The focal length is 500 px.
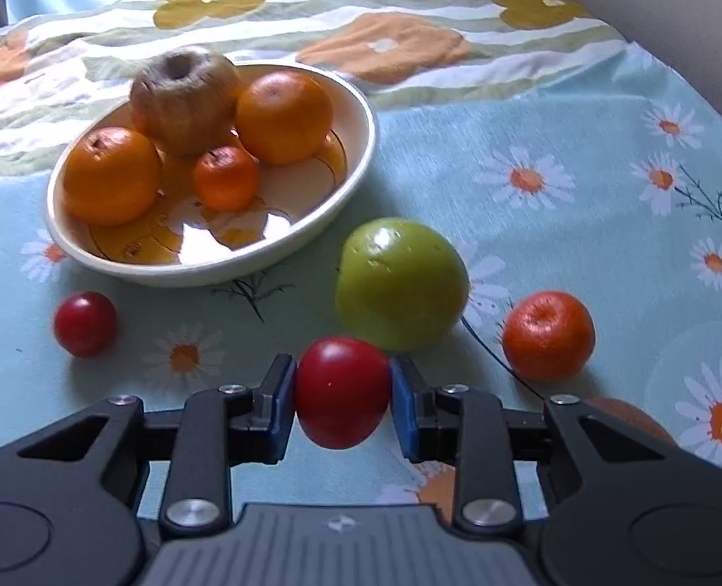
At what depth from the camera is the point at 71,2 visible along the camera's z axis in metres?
1.213

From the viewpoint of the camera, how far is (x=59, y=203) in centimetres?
24.9

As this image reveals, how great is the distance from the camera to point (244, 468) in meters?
0.190

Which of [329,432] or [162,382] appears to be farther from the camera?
[162,382]

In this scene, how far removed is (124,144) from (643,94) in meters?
0.390

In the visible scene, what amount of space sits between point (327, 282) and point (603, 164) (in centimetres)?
19.6

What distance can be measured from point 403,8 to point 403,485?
94.5 centimetres

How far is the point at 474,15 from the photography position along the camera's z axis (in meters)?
0.852

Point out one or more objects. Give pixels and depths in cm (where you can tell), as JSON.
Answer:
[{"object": "bowl", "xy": [289, 228]}, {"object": "small red fruit", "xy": [341, 402], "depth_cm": 12.3}]

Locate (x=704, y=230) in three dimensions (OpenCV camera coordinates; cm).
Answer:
(21.1, -3.3, 25.5)

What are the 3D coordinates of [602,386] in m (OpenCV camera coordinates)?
(0.107, 0.043, 0.203)

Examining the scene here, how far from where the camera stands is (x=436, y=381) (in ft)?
0.690

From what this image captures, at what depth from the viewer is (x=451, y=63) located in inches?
28.46

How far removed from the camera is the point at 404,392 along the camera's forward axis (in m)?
0.112

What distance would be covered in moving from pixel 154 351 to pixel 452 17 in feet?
2.906

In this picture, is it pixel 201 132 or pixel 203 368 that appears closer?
pixel 203 368

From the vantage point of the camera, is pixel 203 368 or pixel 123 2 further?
pixel 123 2

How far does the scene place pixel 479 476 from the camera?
6.9 cm
